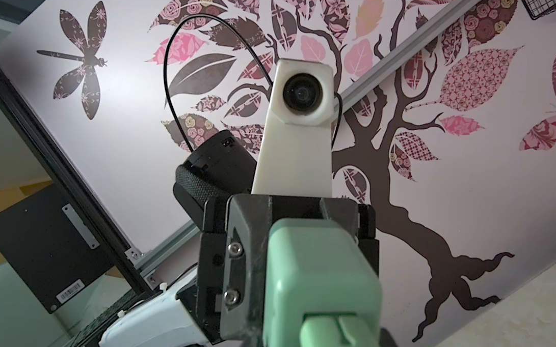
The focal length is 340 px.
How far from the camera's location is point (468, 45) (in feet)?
1.94

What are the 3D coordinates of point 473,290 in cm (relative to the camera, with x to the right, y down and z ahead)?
(39.9, 22.0, 66.3)

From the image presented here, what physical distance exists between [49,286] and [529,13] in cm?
107.7

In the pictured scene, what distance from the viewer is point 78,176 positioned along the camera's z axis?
731 mm

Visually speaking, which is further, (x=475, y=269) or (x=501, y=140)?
(x=475, y=269)

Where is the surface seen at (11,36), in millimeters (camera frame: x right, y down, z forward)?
(-503, -247, 711)

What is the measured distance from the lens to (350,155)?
2.169 ft

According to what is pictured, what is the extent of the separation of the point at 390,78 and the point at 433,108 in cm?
9.9

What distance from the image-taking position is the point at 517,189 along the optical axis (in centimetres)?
61.7

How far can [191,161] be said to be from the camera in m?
0.26

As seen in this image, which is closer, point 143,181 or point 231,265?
point 231,265

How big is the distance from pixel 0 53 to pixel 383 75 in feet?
2.41

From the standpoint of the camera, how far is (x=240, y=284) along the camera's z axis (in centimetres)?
17.2

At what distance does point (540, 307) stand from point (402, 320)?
262mm

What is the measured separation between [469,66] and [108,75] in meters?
0.68

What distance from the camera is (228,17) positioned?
63.7cm

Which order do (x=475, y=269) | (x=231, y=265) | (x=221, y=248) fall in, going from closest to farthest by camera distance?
(x=231, y=265), (x=221, y=248), (x=475, y=269)

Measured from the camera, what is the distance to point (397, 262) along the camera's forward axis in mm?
681

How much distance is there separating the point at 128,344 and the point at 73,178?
16.89 inches

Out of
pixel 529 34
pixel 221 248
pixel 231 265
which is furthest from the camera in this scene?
pixel 529 34

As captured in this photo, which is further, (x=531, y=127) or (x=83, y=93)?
(x=83, y=93)

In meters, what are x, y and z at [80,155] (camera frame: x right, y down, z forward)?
(-0.380, -0.035, 0.722)

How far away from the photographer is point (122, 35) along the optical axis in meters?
0.67
